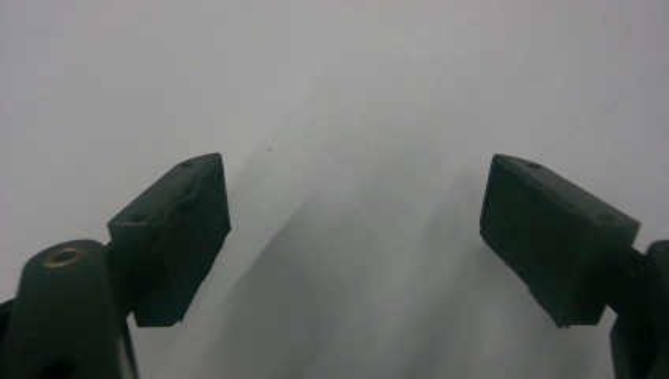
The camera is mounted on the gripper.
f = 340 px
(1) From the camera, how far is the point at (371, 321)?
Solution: It's about 10.0 centimetres away.
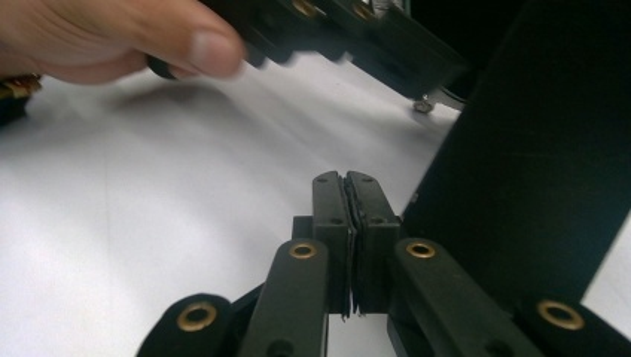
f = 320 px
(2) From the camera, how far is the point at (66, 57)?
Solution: It's about 14.3 centimetres away.
